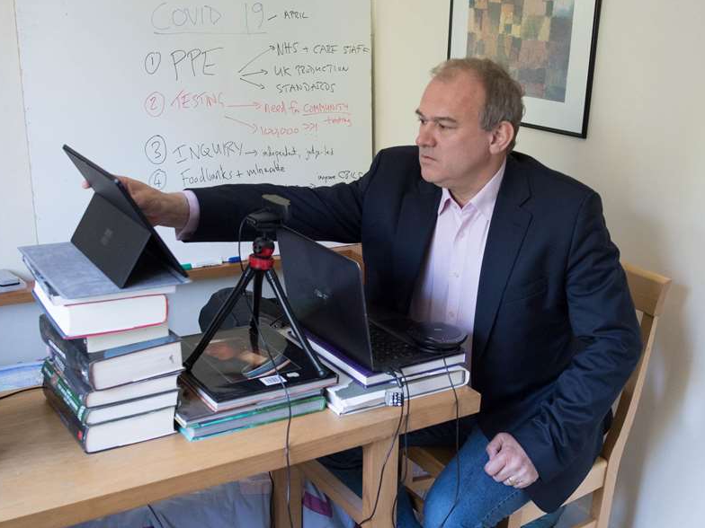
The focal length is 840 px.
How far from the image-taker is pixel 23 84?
2.54 metres

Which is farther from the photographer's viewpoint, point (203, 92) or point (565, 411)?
point (203, 92)

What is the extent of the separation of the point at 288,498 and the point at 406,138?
152 cm

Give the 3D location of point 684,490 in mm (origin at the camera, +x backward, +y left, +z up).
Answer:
(-2227, -901, -615)

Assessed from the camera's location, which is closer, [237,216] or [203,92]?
[237,216]

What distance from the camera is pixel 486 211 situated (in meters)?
1.96

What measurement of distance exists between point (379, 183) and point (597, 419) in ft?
2.54

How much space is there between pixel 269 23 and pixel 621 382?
1.75 metres

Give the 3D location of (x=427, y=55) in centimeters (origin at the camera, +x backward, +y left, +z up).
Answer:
(-289, -26, 71)

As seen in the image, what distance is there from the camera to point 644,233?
2227 mm

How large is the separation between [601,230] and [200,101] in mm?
1489

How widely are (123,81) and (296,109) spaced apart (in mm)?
600

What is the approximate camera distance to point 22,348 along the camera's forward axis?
106 inches

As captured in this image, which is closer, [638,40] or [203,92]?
[638,40]

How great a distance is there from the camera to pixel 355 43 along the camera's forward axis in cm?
306

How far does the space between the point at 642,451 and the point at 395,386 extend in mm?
1106

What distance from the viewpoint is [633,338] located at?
1802 mm

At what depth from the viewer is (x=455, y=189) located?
1948 mm

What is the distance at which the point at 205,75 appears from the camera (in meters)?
2.80

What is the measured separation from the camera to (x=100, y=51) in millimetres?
2626

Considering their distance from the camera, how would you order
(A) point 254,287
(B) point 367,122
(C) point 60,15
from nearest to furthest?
1. (A) point 254,287
2. (C) point 60,15
3. (B) point 367,122

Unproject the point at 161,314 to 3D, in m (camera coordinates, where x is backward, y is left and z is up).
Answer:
(-1.38, 0.31, -0.08)

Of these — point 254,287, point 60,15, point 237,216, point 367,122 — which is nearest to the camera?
point 254,287
